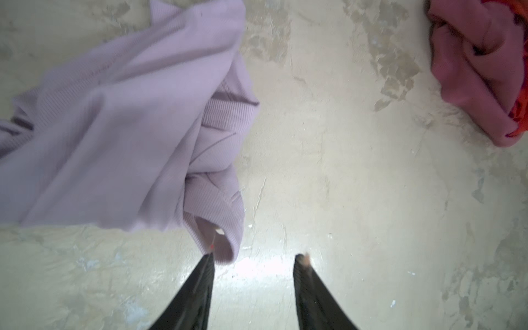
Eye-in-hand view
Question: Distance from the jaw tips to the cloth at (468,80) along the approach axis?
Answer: 9.1 in.

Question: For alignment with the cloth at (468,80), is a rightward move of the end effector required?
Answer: Yes.

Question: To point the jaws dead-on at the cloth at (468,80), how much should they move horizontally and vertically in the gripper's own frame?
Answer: 12.8 in right, then 2.5 in up.

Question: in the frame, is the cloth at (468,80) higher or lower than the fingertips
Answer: Higher.

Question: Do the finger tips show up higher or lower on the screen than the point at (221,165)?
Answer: Lower.

